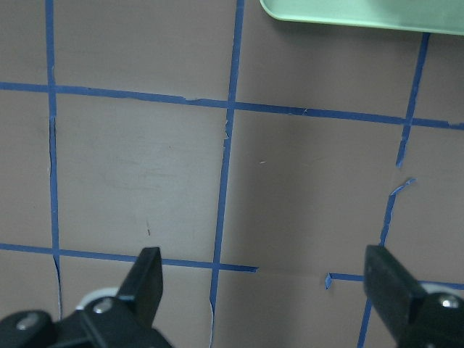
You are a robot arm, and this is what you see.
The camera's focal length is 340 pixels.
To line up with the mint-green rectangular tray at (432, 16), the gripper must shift right.
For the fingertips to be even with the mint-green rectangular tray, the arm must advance 31.1 centimeters.
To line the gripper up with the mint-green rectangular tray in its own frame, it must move 17.6 centimeters up.
